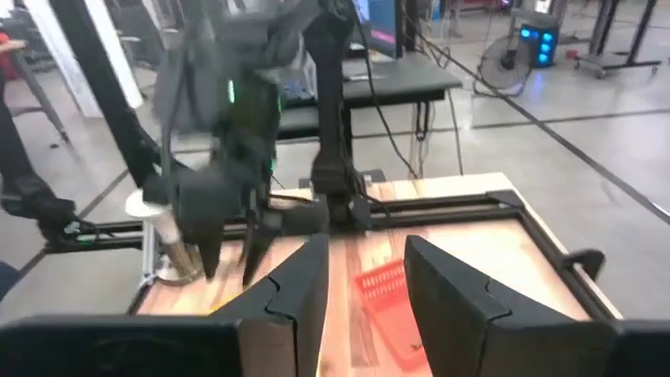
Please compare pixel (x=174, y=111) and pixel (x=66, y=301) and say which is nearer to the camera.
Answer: Pixel (x=174, y=111).
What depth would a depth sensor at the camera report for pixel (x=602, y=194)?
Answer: 214.9 cm.
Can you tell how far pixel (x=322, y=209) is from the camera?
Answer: 34.2 cm.
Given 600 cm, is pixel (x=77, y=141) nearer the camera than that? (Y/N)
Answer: Y.
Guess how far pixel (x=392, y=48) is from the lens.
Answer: 87.8 cm.
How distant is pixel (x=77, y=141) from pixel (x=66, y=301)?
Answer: 255.0 cm.
